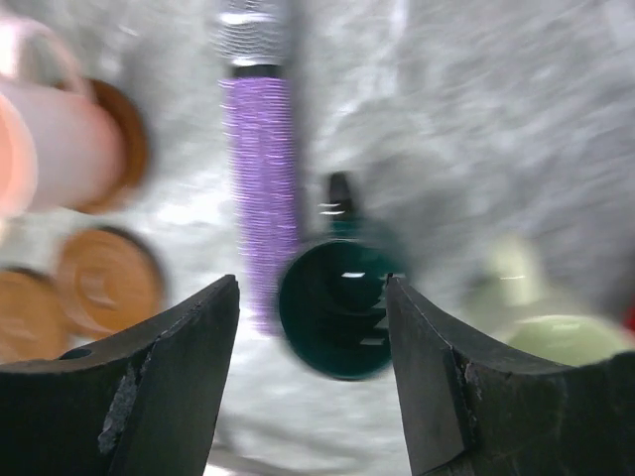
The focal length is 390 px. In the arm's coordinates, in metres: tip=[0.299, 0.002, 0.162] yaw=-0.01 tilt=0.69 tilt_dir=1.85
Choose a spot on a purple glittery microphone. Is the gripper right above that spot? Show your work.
Purple glittery microphone: pixel (254, 27)
Going straight down, the gripper lands at: (366, 217)
Offset right in the picture ≈ -0.062 m
Offset up in the picture ≈ 0.122 m
Picture right, in the arm's axes = (cos(yaw), sin(yaw)) = (cos(-0.01), sin(-0.01)) = (1.000, -0.010)
Picture up, in the arm's axes = (-sin(yaw), cos(yaw)) = (0.010, 1.000)
Move = offset right · picture right + offset up · picture up = -0.062 · (1.000, -0.010) + 0.122 · (0.010, 1.000) = (-0.061, 0.123) m
Goal = tip + move = (0.299, 0.002) + (-0.061, 0.123) = (0.238, 0.125) m
Length of the move = √((-0.061)² + 0.123²) = 0.137 m
Lined up (within 0.02 m)? 0.137 ≥ 0.02, so no
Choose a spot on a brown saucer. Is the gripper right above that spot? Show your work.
Brown saucer: pixel (109, 278)
Going straight down, the gripper lands at: (366, 217)
Offset right in the picture ≈ -0.222 m
Offset up in the picture ≈ -0.059 m
Picture right, in the arm's axes = (cos(yaw), sin(yaw)) = (cos(-0.01), sin(-0.01)) = (1.000, -0.010)
Picture up, in the arm's axes = (-sin(yaw), cos(yaw)) = (0.010, 1.000)
Move = offset right · picture right + offset up · picture up = -0.222 · (1.000, -0.010) + (-0.059) · (0.010, 1.000) = (-0.223, -0.057) m
Goal = tip + move = (0.299, 0.002) + (-0.223, -0.057) = (0.076, -0.055) m
Length of the move = √((-0.223)² + (-0.057)²) = 0.230 m
Lined up (within 0.02 m)? 0.230 ≥ 0.02, so no
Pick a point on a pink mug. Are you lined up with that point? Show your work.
Pink mug: pixel (63, 153)
Going straight down, the gripper lands at: (366, 217)
Offset right in the picture ≈ -0.184 m
Offset up in the picture ≈ 0.049 m
Picture right, in the arm's axes = (cos(yaw), sin(yaw)) = (cos(-0.01), sin(-0.01)) = (1.000, -0.010)
Picture up, in the arm's axes = (-sin(yaw), cos(yaw)) = (0.010, 1.000)
Move = offset right · picture right + offset up · picture up = -0.184 · (1.000, -0.010) + 0.049 · (0.010, 1.000) = (-0.184, 0.051) m
Goal = tip + move = (0.299, 0.002) + (-0.184, 0.051) = (0.115, 0.053) m
Length of the move = √((-0.184)² + 0.051²) = 0.191 m
Lined up (within 0.02 m)? 0.191 ≥ 0.02, so no
